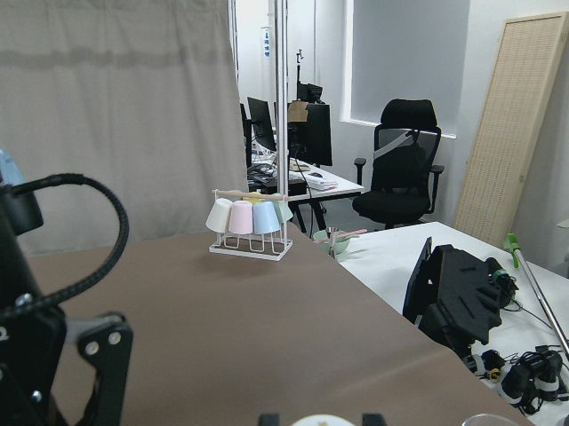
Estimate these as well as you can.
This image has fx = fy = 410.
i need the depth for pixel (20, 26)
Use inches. approx. 61.0 inches
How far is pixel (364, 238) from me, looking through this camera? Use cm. approx. 160.3 centimetres
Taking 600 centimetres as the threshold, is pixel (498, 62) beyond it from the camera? no
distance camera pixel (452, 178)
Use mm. approx. 3223 millimetres
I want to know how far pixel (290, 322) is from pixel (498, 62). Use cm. approx. 246.1 centimetres
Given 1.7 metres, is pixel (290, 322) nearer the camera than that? yes
